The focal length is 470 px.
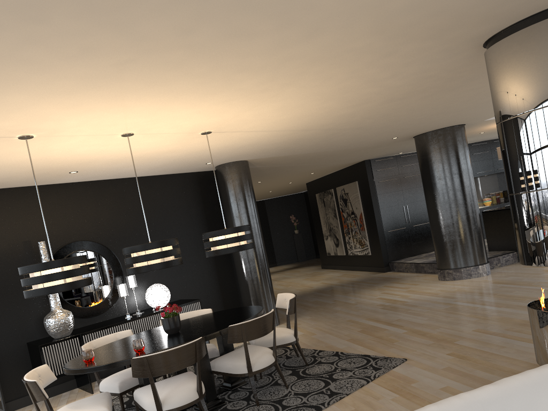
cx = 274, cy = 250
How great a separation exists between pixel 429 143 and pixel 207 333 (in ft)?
19.9

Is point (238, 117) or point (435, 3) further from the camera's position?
point (238, 117)

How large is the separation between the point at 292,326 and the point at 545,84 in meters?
4.98

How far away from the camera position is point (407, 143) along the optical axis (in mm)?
9562

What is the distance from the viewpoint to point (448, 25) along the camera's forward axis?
3.27 metres

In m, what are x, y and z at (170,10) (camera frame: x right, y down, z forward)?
(-0.51, -1.17, 2.31)

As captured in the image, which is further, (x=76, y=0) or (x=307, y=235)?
(x=307, y=235)

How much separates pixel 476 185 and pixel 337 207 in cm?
388

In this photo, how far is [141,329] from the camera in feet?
20.7

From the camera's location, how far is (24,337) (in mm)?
5962

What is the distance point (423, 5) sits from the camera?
2.85 meters

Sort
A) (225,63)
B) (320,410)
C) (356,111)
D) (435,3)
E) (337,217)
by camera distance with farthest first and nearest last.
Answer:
(337,217)
(356,111)
(320,410)
(225,63)
(435,3)

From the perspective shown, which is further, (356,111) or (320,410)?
(356,111)

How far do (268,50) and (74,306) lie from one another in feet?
15.4

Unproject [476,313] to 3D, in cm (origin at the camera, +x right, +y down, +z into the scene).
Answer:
(262, 81, 610)

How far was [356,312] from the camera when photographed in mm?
7546

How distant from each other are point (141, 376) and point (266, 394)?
136cm

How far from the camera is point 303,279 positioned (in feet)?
43.0

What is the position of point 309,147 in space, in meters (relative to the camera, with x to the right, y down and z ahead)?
(0.57, -1.66, 7.57)

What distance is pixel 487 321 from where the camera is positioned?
223 inches

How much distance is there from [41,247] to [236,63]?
12.7ft

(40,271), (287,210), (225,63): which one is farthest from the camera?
(287,210)

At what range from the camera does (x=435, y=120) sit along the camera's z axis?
7369mm
